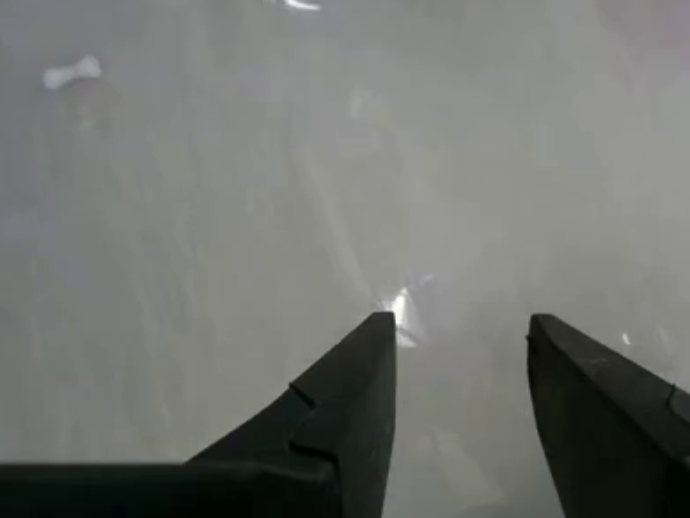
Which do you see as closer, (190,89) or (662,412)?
(662,412)

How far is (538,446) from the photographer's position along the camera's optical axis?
202 mm

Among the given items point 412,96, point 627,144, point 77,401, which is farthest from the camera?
point 77,401

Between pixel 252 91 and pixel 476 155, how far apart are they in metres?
0.10

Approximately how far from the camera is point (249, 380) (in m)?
0.23

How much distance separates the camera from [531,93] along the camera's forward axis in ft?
0.72

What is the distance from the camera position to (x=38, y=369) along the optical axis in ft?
0.84

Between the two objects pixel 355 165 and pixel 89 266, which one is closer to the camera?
pixel 355 165

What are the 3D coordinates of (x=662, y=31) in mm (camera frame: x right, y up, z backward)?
(123, 88, -208)

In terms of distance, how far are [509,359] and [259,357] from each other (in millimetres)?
96

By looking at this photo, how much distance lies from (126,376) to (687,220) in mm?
226

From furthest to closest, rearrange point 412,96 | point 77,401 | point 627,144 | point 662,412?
point 77,401 → point 412,96 → point 627,144 → point 662,412

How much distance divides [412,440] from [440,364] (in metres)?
0.03

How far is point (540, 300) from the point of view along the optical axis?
0.683 feet

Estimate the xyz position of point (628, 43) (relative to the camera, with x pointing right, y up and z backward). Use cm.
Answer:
(11.0, 8.4, -21.1)

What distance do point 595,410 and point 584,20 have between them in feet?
0.63

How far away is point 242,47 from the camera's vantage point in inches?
9.93

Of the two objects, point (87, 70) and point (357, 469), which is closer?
point (357, 469)

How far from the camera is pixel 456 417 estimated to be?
21.1 cm

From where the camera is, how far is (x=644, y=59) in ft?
0.68

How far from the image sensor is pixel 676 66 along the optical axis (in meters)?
0.20

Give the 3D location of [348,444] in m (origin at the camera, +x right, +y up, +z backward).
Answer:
(0.001, -0.020, -0.064)

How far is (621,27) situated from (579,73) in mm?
25
